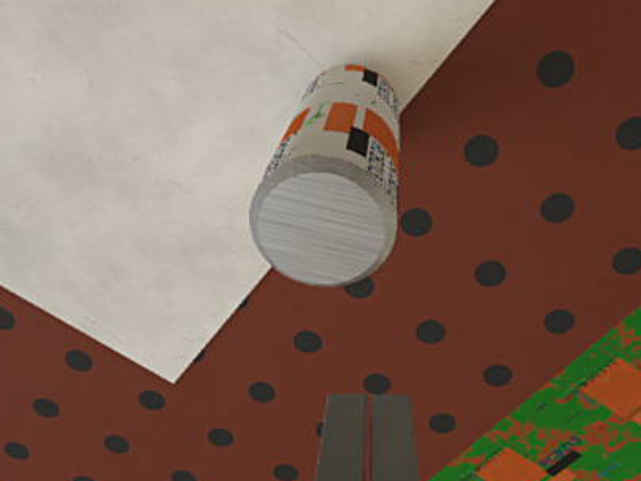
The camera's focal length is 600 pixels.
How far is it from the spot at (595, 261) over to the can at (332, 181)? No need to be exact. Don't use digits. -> Twenty-three centimetres
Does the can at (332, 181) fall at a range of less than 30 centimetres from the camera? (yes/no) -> Yes
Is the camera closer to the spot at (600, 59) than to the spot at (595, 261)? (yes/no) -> Yes
